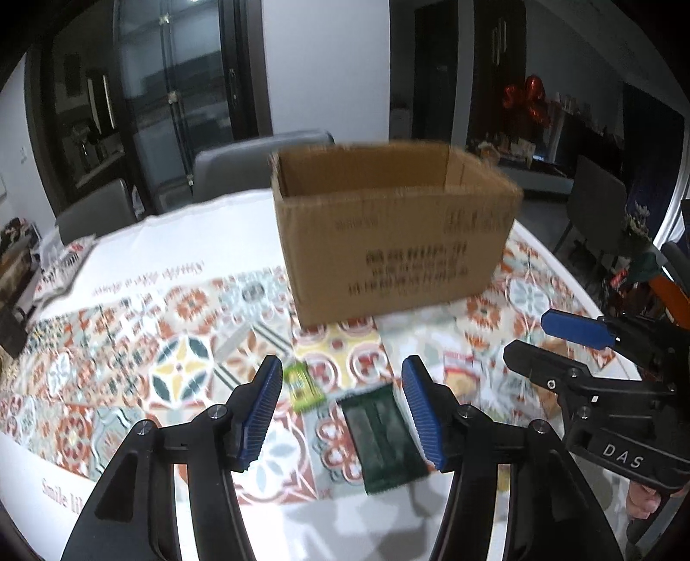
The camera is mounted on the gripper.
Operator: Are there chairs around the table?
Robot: Yes, a few dark ones.
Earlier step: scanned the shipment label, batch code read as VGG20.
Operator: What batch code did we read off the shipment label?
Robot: The batch code was VGG20.
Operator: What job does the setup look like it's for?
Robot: Probably packing small items into a container.
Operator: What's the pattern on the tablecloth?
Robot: Colorful floral tile patchwork.
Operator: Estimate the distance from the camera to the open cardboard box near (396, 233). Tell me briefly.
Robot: Close to 20.8 cm.
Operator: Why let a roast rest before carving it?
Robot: Resting lets the juices settle back into the meat so less runs out when it's cut.
